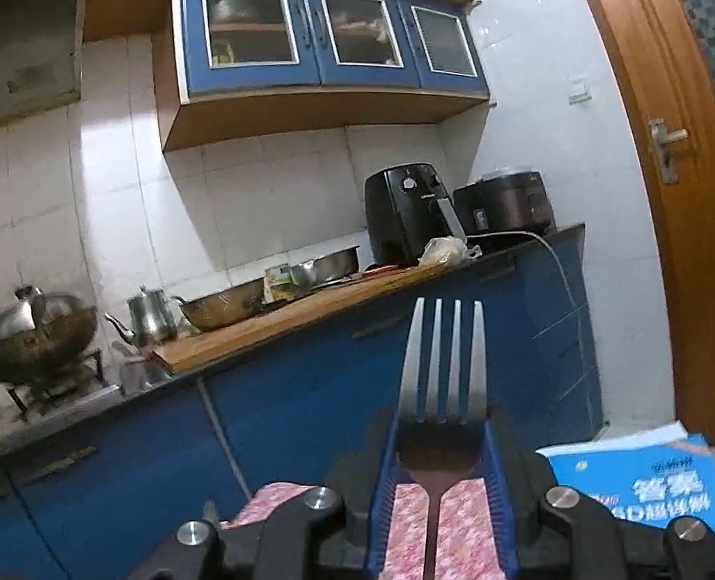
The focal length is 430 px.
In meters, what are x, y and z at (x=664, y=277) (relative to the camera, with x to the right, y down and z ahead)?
(0.926, -0.051, 1.059)

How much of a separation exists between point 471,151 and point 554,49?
0.53 m

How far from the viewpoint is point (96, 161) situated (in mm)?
987

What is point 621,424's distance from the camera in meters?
1.33

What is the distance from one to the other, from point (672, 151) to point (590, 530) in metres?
1.23

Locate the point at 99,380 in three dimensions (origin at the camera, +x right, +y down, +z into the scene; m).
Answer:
(-0.541, 0.174, 0.754)

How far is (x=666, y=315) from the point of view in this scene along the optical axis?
1118 millimetres

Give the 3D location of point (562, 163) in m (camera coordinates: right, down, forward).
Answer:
(0.683, -0.443, 1.292)

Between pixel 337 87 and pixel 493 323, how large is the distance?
29.58 inches

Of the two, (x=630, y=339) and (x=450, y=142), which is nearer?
(x=630, y=339)

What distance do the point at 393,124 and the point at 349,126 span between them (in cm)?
19.4

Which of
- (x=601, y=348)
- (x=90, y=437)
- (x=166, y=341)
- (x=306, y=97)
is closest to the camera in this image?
(x=90, y=437)

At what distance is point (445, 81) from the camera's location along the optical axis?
1.29 meters

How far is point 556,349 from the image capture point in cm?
118.8

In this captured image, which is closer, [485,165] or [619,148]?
[619,148]

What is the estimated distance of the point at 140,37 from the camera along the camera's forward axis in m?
1.04

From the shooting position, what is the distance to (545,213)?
4.204ft

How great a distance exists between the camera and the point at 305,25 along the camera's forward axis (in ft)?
3.31

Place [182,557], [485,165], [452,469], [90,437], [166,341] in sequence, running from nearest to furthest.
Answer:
[182,557], [452,469], [90,437], [166,341], [485,165]

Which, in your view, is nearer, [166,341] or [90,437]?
[90,437]

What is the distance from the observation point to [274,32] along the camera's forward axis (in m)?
0.97

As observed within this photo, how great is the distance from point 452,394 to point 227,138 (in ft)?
4.12

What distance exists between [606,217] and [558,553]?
1420 mm
